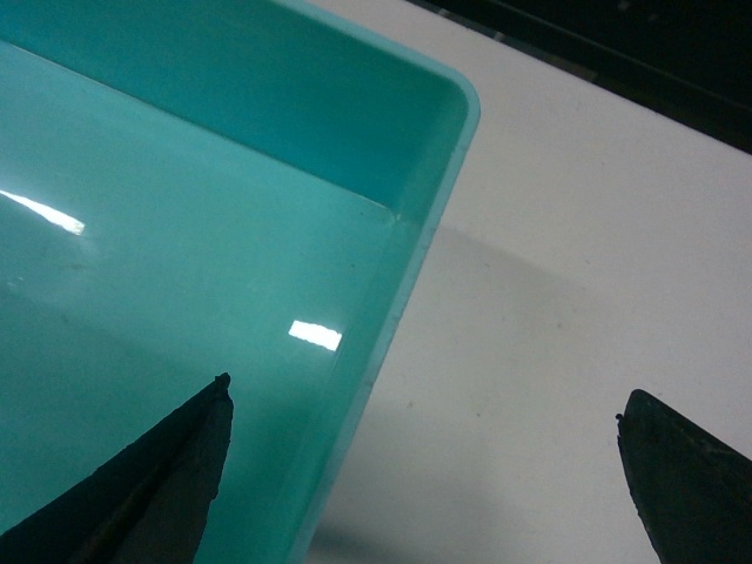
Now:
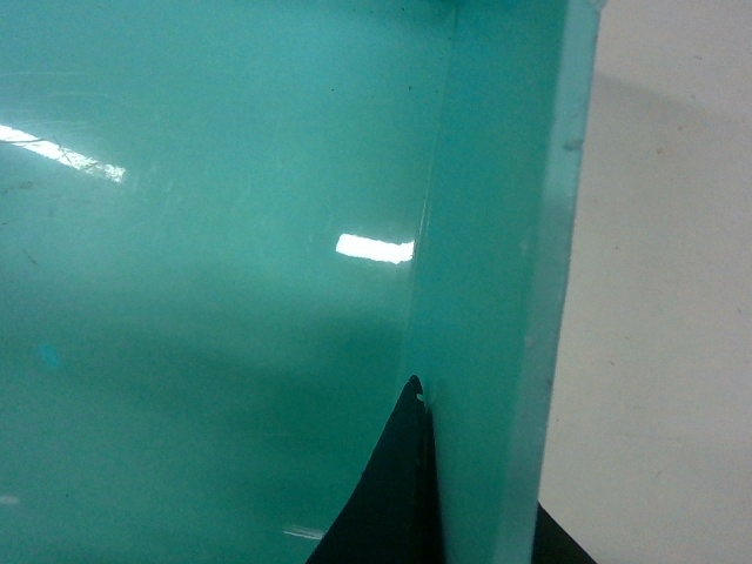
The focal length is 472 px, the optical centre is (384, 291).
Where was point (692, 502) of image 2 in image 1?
out of view
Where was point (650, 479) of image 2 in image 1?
out of view
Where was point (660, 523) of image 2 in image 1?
out of view
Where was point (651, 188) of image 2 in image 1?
[575, 359]
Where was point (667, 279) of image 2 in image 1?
[583, 427]
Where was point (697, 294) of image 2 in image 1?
[603, 439]
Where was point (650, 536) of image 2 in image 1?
out of view
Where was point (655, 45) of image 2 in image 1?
[584, 256]
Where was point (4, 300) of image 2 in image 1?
[108, 405]
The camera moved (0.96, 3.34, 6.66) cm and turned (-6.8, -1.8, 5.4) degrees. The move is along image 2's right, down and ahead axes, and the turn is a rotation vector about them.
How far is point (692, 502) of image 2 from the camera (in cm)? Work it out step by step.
In image 1: out of view, so can't triangulate
Depth ≈ 15.5 cm
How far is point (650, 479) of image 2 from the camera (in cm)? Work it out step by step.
In image 1: out of view, so can't triangulate
Depth ≈ 15.4 cm
